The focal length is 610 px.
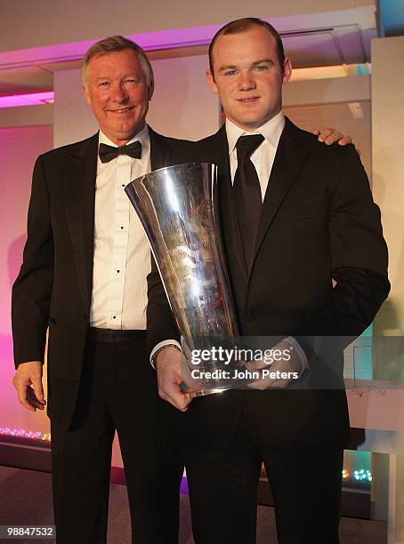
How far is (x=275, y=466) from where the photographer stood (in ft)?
3.70

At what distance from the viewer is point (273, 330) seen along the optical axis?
1134 mm

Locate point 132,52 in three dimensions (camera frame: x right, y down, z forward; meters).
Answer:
(-0.17, -0.54, 1.48)

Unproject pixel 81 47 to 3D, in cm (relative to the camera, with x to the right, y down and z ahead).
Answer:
(-40, -75, 203)

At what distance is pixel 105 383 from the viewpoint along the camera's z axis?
1.49 metres

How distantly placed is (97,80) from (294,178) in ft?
2.06

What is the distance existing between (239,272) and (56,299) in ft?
1.90

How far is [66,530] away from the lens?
1554mm

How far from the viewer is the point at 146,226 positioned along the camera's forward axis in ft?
3.51

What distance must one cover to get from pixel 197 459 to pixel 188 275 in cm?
39

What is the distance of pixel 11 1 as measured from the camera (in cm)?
202

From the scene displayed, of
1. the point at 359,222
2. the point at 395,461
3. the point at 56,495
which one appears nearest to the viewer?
the point at 359,222

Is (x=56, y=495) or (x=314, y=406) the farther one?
(x=56, y=495)

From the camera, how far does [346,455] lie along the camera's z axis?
2451 millimetres

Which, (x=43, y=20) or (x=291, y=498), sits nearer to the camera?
(x=291, y=498)

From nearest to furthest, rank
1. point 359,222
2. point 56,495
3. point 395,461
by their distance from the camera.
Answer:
point 359,222 → point 56,495 → point 395,461

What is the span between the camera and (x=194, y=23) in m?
1.91

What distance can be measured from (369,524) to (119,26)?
2.04 metres

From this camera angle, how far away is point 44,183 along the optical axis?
5.02ft

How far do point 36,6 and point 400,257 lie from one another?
4.84 ft

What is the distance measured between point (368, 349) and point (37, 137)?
5.62 ft

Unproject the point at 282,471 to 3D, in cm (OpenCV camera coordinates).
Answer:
(15, 37, 113)

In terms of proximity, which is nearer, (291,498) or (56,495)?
(291,498)
